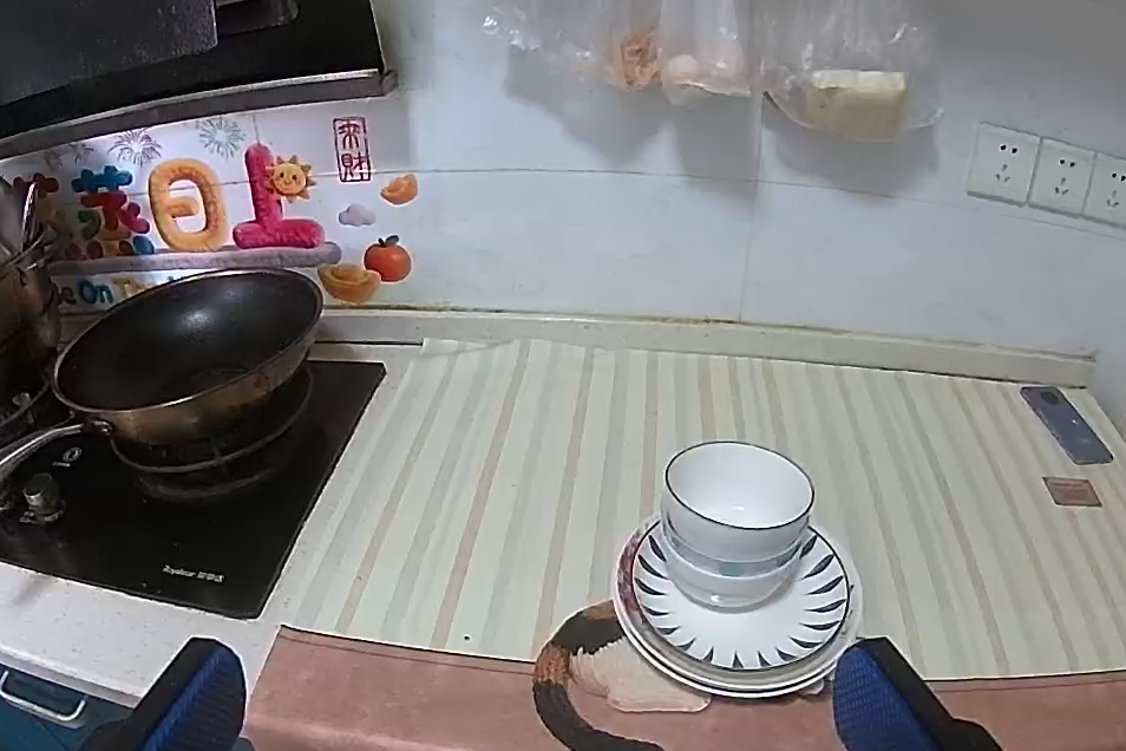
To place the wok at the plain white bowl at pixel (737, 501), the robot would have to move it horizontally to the right in the image.
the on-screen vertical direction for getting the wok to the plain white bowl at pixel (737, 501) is down
